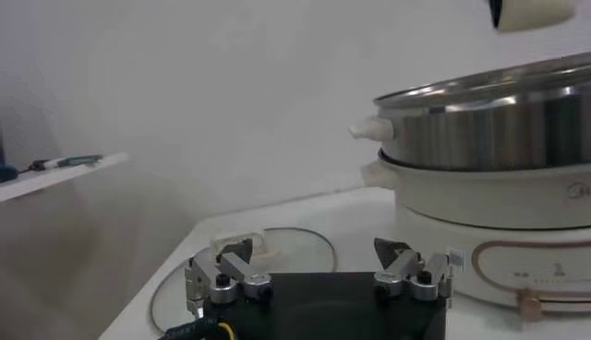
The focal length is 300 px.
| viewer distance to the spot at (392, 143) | 13.5 inches |
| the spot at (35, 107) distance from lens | 28.2 inches |
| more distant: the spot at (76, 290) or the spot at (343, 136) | The spot at (76, 290) |
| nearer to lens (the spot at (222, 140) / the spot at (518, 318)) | The spot at (518, 318) |
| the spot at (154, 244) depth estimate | 32.0 inches |
